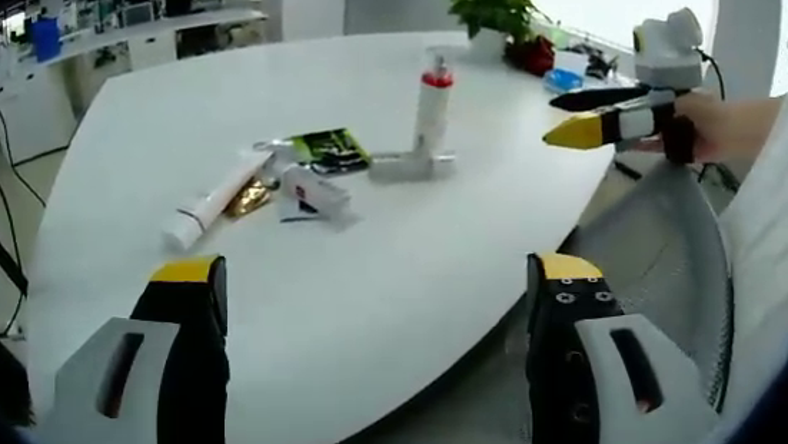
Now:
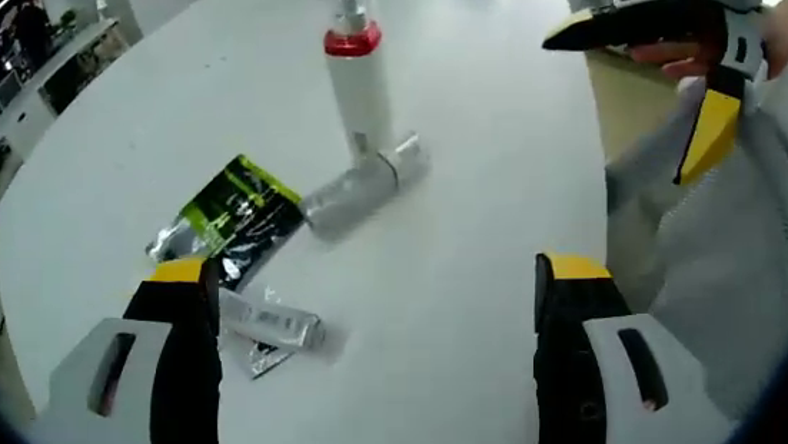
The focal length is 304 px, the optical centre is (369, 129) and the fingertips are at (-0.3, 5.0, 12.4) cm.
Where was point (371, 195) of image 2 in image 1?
[413, 169]
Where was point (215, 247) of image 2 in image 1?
[305, 159]
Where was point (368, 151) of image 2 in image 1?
[423, 145]
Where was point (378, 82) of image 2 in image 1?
[442, 108]
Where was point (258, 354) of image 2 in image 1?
[299, 211]
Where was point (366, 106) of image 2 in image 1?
[431, 120]
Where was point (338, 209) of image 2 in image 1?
[389, 167]
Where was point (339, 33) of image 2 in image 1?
[432, 75]
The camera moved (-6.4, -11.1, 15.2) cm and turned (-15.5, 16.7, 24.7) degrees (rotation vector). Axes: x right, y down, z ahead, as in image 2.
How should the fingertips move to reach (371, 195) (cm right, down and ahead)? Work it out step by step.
Same point in image 1: (413, 169)
Lens distortion: small
Without the rotation = (413, 169) rotated by (15.5, -16.7, -24.7) degrees = (321, 85)
Shift in y = 85 - 195 = -110 px
Pixels from centre = 85 - 129 = -44 px
Depth = (focal length * move down - pixels from centre * move ahead) / shift = (304 * (-11.1) - (-44) * 15.2) / (-110) = (-3374.4 - (-668.8)) / (-110) = -2705.6 / (-110) = 24.6 cm
Right of the camera = (x - centre x) * depth / focal length = (371 - 369) * 24.6 / 304 = 0.2 cm
Down from the camera = (y - centre y) * depth / focal length = (195 - 129) * 24.6 / 304 = 5.3 cm
From the fingertips = (right, down, depth) - fingertips = (0.2, 5.3, 24.6) - (-0.3, 5.0, 12.4) = (0.5, 0.3, 12.2) cm
If I closed now, would that point be between the fingertips? no
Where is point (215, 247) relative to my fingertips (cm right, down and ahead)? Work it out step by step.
Same point in image 1: (305, 159)
Lens distortion: too large to triangulate
Depth by eye: about 23.4 cm
Right of the camera: about -13.9 cm
Down from the camera: about 10.6 cm
From the fingertips = (right, down, depth) - fingertips = (-13.9, 10.6, 23.4) - (-0.3, 5.0, 12.4) = (-13.6, 5.6, 11.0) cm
If I closed now, would that point be between the fingertips? no
